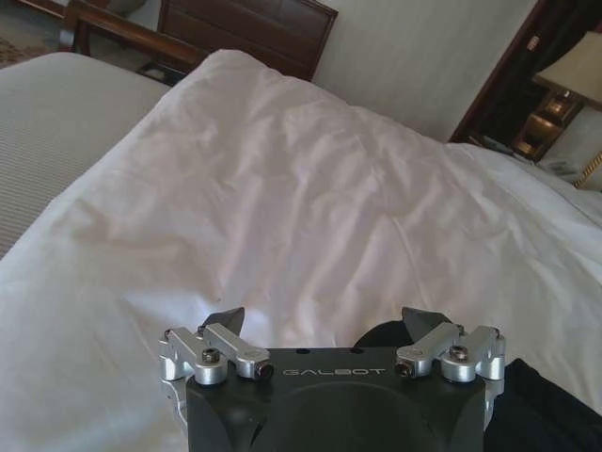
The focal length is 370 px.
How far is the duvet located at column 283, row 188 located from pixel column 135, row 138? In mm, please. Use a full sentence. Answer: The direct distance between the duvet located at column 283, row 188 and pixel column 135, row 138 works out to 236 millimeters.
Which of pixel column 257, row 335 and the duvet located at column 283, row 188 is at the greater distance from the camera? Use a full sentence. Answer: Of pixel column 257, row 335 and the duvet located at column 283, row 188, the more distant from the viewpoint is the duvet located at column 283, row 188.
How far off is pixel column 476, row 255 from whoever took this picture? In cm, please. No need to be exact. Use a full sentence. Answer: Seen from the camera, pixel column 476, row 255 lies at a depth of 72 centimeters.
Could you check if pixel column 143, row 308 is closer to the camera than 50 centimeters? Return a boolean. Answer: true
